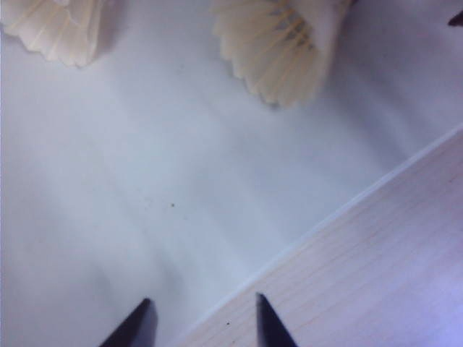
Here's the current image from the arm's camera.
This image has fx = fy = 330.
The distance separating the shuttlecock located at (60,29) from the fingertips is 187 mm.
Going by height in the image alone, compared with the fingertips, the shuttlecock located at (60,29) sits higher.
